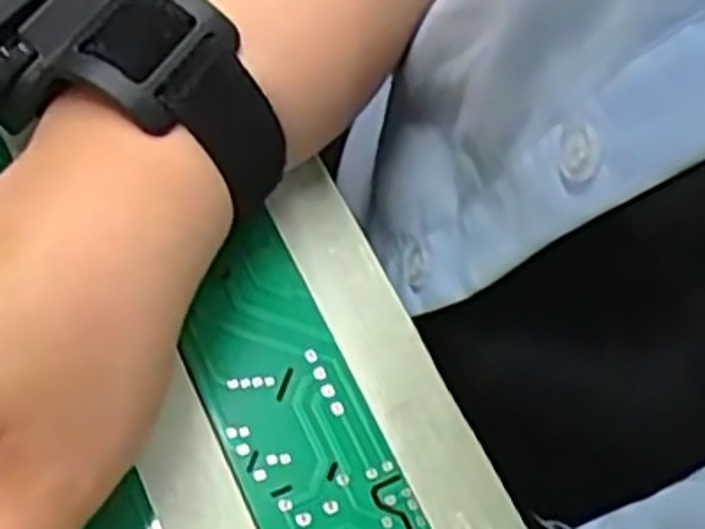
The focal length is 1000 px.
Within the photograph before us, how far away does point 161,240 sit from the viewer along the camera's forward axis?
0.209 meters

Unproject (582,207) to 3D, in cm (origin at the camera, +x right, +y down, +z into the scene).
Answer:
(4.4, -1.1, 20.0)

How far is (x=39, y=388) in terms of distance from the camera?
0.619 feet

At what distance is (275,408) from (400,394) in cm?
3.1

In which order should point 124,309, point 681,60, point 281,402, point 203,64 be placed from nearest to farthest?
point 681,60, point 124,309, point 203,64, point 281,402

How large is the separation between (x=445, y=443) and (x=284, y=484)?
40 mm

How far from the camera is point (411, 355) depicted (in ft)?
0.842

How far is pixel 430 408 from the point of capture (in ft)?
0.823

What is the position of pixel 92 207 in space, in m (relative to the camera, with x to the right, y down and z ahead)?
(-0.055, -0.012, 0.206)

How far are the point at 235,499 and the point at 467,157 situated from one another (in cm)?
9.9

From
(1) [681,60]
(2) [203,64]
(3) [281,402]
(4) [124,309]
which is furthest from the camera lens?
(3) [281,402]

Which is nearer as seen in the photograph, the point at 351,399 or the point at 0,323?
the point at 0,323

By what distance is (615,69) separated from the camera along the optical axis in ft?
0.618

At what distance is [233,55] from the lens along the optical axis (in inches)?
8.98

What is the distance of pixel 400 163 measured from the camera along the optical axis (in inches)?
11.82

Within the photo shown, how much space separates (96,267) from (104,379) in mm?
23

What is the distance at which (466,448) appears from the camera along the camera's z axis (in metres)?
0.248

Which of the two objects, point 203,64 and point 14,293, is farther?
point 203,64

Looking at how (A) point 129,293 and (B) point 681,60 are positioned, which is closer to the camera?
(B) point 681,60

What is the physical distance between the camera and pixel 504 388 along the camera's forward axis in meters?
0.249

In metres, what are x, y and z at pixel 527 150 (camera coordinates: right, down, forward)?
(0.037, -0.024, 0.218)

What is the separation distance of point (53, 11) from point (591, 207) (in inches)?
5.31

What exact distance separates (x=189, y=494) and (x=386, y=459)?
48 mm
